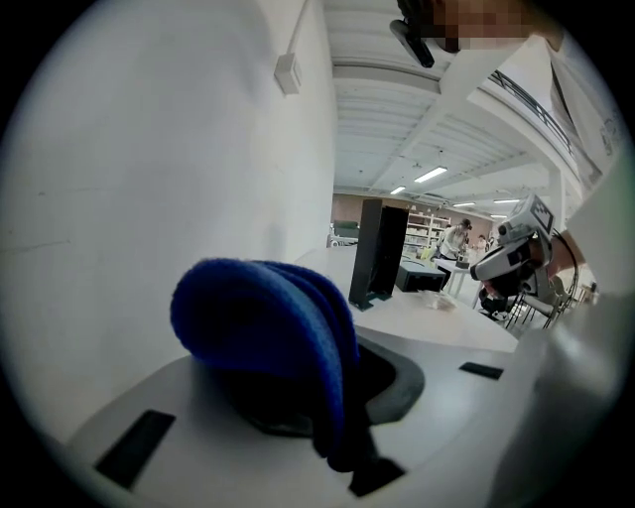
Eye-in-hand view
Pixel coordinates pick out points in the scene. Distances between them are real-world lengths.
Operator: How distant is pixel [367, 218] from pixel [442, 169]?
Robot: 331.0 cm
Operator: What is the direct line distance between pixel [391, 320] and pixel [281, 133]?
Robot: 52.4 cm
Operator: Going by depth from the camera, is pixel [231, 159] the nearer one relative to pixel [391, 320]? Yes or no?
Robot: Yes
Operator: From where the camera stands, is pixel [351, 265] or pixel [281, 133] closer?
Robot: Pixel [281, 133]
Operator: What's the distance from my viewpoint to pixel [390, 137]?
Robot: 208.7 cm
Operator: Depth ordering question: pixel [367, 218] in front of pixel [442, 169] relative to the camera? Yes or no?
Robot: Yes
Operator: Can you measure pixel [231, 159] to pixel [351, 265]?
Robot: 55.9 cm
